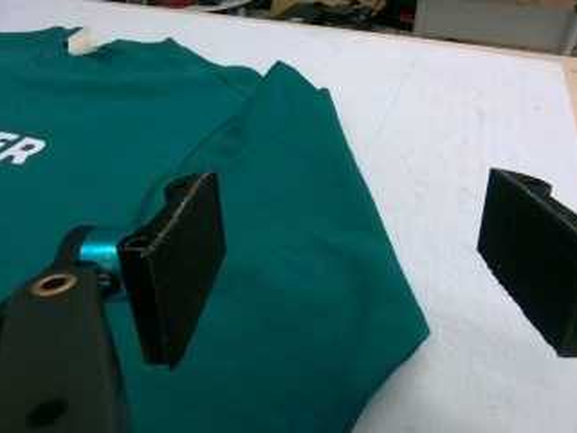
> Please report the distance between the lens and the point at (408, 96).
I'd estimate 28.5cm.
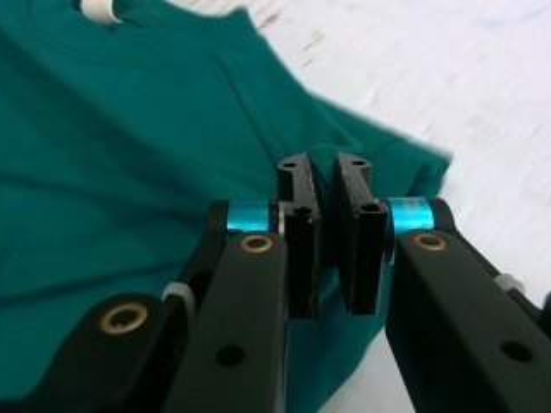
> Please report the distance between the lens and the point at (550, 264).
I'd estimate 12.7cm.
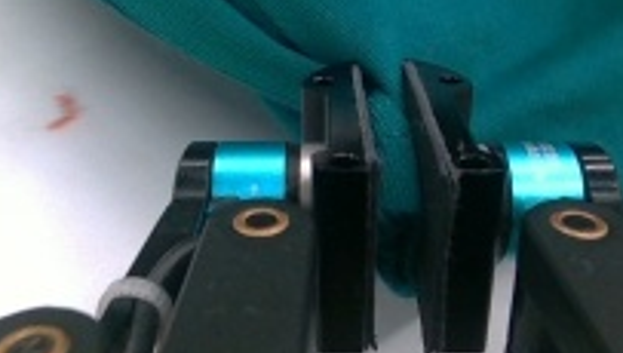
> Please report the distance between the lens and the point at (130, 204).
I'd estimate 15.3cm.
